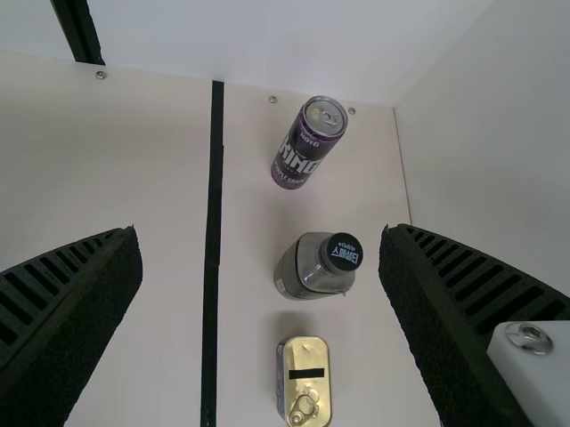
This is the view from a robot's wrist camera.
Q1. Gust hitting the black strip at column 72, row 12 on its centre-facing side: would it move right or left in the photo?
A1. Left.

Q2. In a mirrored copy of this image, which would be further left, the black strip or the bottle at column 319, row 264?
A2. The bottle.

